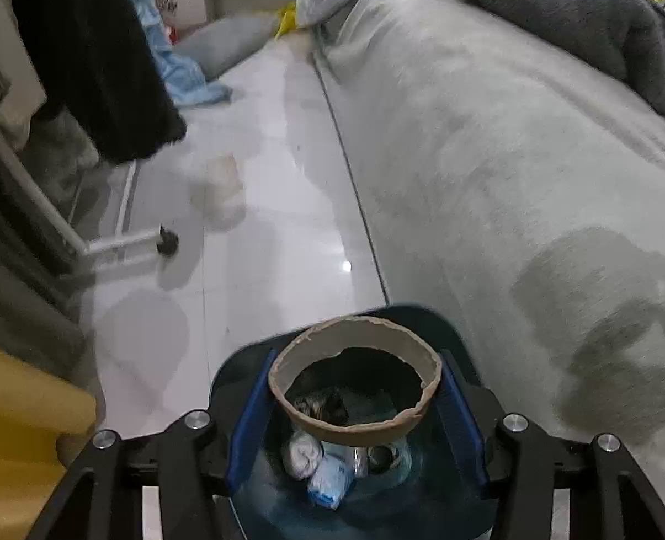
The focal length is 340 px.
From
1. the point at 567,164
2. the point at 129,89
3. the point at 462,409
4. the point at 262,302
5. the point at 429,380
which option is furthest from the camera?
the point at 262,302

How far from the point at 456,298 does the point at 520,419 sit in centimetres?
22.1

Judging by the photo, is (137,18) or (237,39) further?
(237,39)

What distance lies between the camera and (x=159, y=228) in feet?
1.89

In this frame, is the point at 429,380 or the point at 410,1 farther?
the point at 410,1

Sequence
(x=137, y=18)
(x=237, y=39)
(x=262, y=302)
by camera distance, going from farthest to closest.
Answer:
(x=237, y=39), (x=262, y=302), (x=137, y=18)

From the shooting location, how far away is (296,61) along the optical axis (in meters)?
1.01

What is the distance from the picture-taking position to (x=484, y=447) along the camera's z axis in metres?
0.07

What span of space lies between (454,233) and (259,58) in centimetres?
110.3

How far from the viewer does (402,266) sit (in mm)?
406

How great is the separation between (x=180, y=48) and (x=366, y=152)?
3.090ft

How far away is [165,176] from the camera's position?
73.4cm

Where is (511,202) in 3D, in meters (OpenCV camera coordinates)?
(0.127, -0.049, 0.214)

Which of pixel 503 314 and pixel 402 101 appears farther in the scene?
pixel 402 101

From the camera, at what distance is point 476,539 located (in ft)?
0.66

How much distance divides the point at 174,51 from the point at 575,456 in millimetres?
1327

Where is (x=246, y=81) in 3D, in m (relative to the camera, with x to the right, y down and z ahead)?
(-0.284, -0.599, 0.942)

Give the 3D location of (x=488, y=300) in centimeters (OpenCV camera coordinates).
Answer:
(11.9, 2.3, 23.9)

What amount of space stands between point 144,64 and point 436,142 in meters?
0.33

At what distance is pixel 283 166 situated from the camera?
29.48 inches

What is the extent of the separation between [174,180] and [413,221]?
0.62 meters

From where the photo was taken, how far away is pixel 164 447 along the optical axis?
64 millimetres

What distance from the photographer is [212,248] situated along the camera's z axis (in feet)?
2.10
